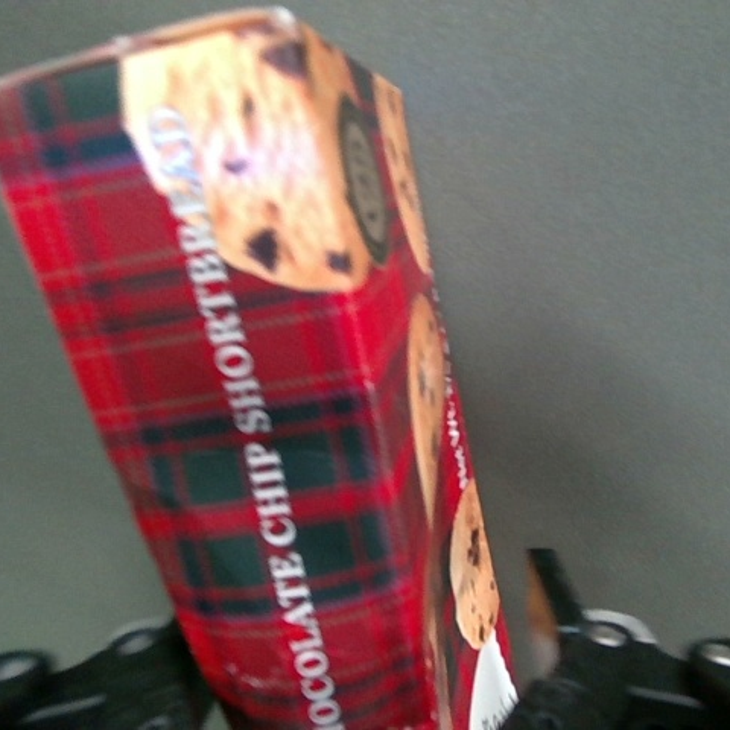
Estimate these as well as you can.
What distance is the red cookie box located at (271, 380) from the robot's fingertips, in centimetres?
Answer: 10.3
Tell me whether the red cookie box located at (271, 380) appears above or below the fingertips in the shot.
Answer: above
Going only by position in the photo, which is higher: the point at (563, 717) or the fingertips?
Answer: the fingertips
